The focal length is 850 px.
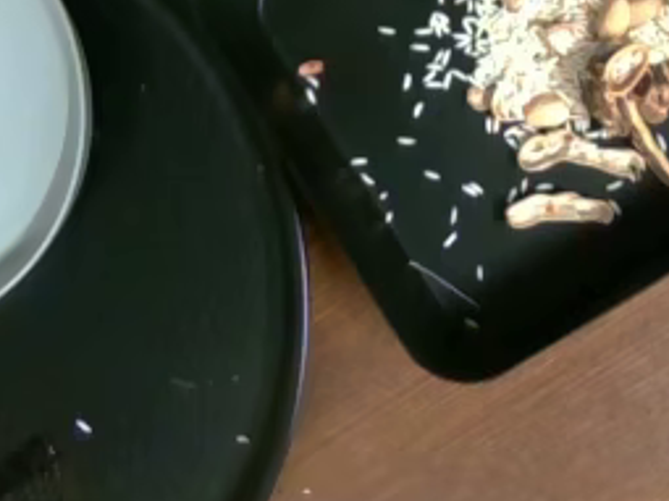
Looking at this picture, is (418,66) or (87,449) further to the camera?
(87,449)

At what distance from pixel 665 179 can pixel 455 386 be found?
0.381ft

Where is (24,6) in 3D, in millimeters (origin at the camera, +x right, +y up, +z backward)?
(-127, 102, -369)

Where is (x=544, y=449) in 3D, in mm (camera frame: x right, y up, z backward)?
(83, -79, -337)

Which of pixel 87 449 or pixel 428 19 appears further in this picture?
pixel 87 449

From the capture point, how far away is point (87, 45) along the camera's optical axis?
1.197 ft

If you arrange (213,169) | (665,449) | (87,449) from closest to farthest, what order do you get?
(665,449) < (213,169) < (87,449)

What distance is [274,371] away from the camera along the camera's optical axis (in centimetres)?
35.9

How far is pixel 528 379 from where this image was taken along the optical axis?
334mm

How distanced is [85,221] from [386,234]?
12.8 cm

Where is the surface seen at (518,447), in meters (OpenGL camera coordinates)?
(0.074, -0.078, -0.339)

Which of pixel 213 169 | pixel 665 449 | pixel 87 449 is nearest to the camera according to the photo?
pixel 665 449

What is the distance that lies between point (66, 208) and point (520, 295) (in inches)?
7.36

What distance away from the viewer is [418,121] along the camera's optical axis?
1.092ft

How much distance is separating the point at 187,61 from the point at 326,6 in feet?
0.20

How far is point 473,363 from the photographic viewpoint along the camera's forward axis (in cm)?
32.9

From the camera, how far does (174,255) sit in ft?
1.20

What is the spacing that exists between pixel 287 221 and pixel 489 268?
81 millimetres

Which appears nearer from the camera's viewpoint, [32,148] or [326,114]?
[326,114]

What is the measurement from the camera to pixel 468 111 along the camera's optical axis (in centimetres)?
32.6

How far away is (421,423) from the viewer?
0.35m

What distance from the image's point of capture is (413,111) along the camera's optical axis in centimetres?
33.3
